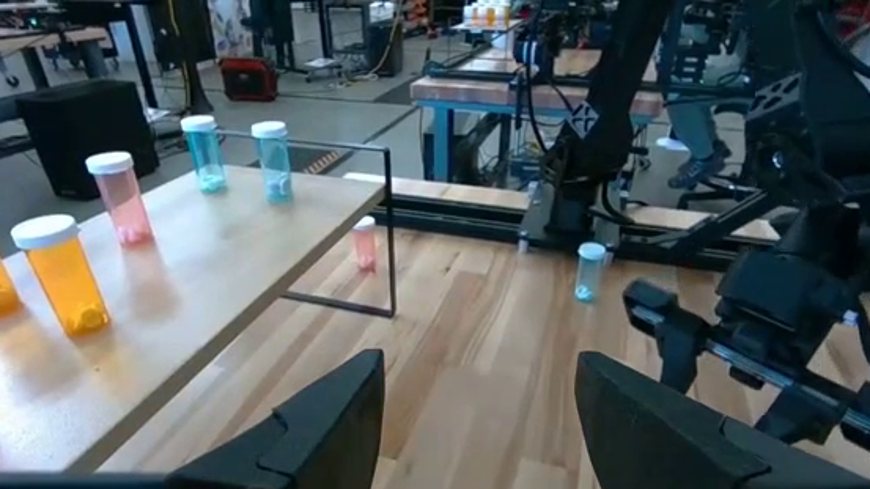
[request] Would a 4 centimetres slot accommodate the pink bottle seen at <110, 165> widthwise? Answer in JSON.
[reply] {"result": true}
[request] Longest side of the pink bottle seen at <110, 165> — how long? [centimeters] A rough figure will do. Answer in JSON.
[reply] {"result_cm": 6}
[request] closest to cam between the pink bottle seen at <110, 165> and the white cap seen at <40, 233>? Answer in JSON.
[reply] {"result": "white cap"}
